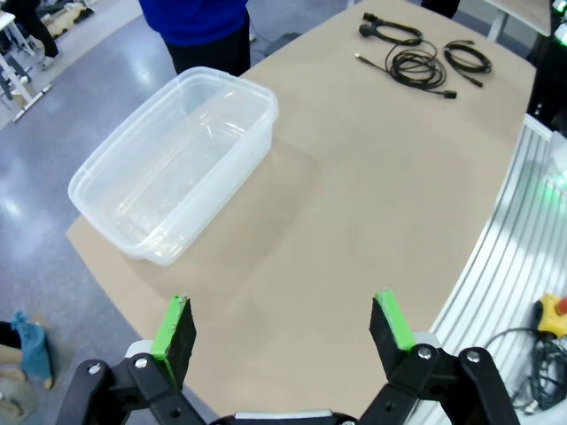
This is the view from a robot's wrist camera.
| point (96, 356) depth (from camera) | 1.253 meters |
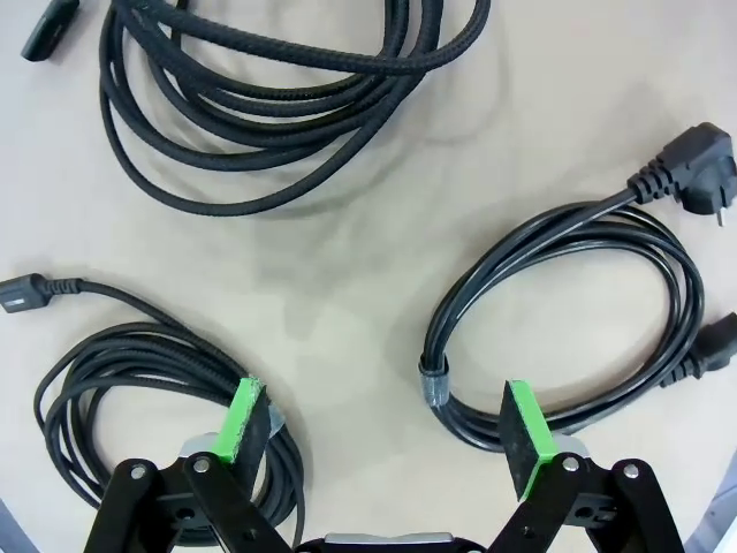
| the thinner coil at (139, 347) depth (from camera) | 0.156 meters |
